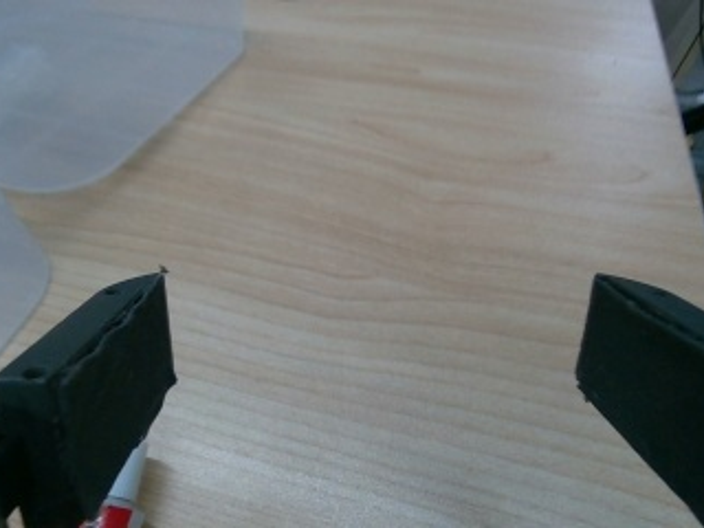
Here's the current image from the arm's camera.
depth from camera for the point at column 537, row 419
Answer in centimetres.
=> 15.4 cm
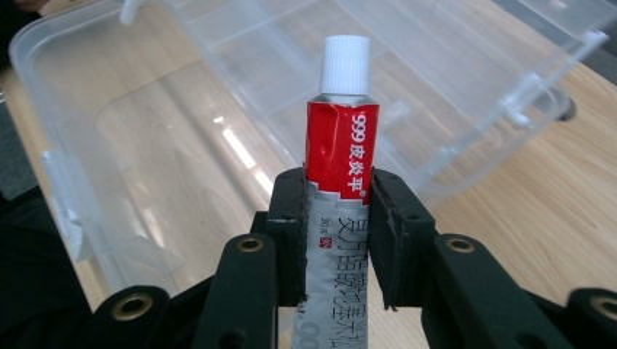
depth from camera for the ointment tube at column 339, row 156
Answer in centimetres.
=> 9.0 cm
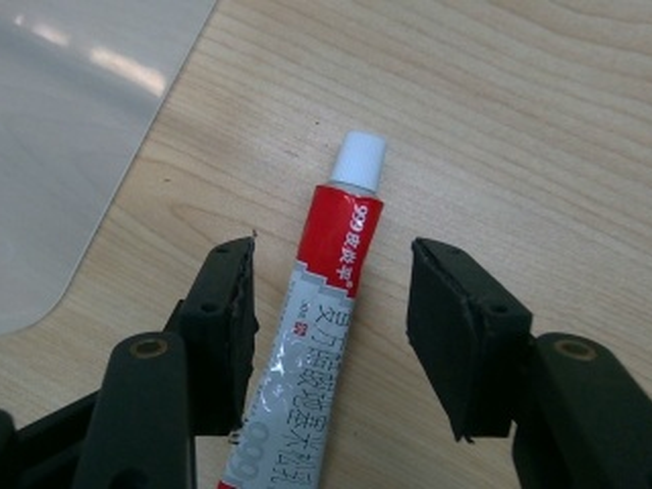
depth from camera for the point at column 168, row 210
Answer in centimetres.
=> 14.8 cm
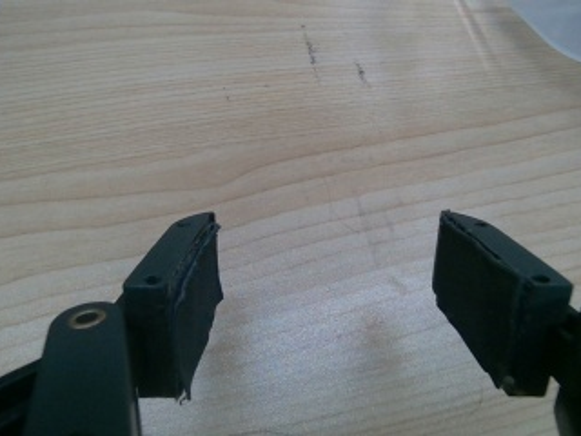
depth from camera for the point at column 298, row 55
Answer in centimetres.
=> 18.9 cm
